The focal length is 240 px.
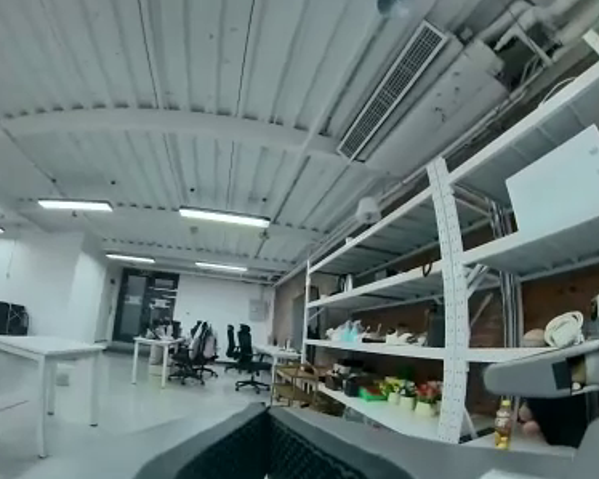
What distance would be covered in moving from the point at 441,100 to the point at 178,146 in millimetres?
2416

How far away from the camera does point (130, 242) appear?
4776mm

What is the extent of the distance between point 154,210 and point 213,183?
4.384 feet

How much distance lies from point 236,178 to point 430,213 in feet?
7.490

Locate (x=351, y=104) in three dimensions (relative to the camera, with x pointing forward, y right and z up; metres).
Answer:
(2.066, 0.469, 1.179)

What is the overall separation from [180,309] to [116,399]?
10.341 feet

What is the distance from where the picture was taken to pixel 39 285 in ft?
10.458

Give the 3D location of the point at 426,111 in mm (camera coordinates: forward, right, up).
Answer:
(1621, 909, 927)

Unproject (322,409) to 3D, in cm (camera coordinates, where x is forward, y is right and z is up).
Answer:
(208.3, 29.1, -170.2)

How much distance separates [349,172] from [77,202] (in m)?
3.523

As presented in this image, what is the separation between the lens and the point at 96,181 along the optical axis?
273.8 cm

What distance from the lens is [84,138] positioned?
2.018 m

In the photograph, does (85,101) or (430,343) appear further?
(85,101)

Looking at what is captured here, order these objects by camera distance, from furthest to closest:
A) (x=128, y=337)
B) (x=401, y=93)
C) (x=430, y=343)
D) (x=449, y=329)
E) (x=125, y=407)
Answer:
(x=128, y=337), (x=125, y=407), (x=401, y=93), (x=430, y=343), (x=449, y=329)

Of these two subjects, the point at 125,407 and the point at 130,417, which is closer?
the point at 130,417

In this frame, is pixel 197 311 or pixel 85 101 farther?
pixel 197 311

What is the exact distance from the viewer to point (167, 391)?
274.2cm

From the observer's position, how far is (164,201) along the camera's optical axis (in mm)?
3388

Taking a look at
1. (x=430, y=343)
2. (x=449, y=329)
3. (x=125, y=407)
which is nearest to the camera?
(x=449, y=329)

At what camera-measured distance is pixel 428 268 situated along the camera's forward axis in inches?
47.50

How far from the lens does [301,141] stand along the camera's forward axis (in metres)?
2.243

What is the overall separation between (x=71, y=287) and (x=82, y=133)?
3416mm

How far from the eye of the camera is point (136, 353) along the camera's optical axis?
293.3 cm
